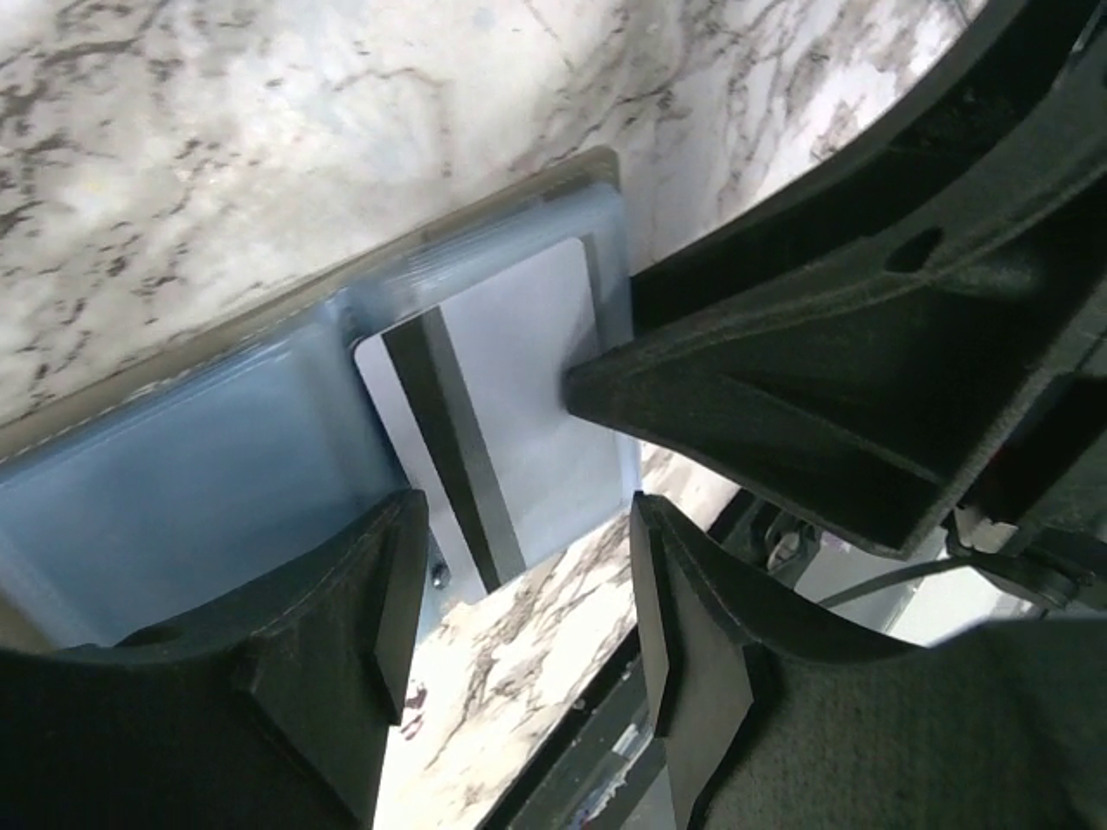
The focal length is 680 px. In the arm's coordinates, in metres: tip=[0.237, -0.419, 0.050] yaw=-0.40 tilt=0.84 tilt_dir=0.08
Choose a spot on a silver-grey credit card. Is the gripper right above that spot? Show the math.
Silver-grey credit card: at (504, 417)
Going straight down, the gripper lands at: (481, 479)
Gap right in the picture ≈ 0.006 m
Gap up in the picture ≈ 0.016 m
Picture right, in the arm's axes = (cos(yaw), sin(yaw)) = (cos(-0.40), sin(-0.40)) = (0.921, -0.389)
Picture up, in the arm's axes = (-sin(yaw), cos(yaw)) = (0.389, 0.921)
Move = gap right × picture right + gap up × picture up = 0.006 × (0.921, -0.389) + 0.016 × (0.389, 0.921) = (0.012, 0.012) m
Goal = tip + move = (0.237, -0.419) + (0.012, 0.012) = (0.249, -0.407) m
Distance to move = √(0.012² + 0.012²) = 0.017 m
Lined up (within 0.02 m)? 0.017 < 0.02, so yes
